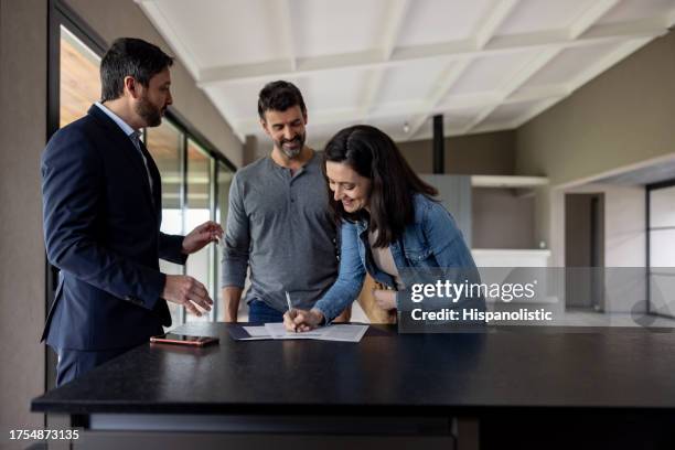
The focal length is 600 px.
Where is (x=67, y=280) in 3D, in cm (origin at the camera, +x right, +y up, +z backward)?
(-71, -15, -160)

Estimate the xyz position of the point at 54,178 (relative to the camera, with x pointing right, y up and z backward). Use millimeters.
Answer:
(-713, 118, -1521)

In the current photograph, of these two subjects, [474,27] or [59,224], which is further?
[474,27]

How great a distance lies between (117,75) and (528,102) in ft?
30.5

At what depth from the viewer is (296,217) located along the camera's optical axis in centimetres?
241

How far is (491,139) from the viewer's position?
1220 centimetres

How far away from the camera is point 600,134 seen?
8461 millimetres

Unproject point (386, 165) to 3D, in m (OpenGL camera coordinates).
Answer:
(0.15, 0.18, -1.82)

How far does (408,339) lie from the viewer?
1.61 meters

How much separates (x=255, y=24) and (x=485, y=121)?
24.2 ft

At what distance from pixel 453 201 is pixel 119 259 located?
29.0ft

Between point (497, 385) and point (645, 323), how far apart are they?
1.06 metres

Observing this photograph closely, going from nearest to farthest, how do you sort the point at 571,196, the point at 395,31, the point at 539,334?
the point at 539,334 < the point at 395,31 < the point at 571,196

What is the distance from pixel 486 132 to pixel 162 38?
8.81 m

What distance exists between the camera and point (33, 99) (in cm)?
242

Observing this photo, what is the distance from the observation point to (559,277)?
164 cm

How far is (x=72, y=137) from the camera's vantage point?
5.13 ft

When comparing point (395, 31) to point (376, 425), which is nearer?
point (376, 425)

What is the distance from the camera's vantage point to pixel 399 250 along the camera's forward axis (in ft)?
6.21

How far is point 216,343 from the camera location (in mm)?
1532

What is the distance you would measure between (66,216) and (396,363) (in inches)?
34.8

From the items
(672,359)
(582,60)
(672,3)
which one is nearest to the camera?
(672,359)

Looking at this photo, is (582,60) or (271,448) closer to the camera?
(271,448)
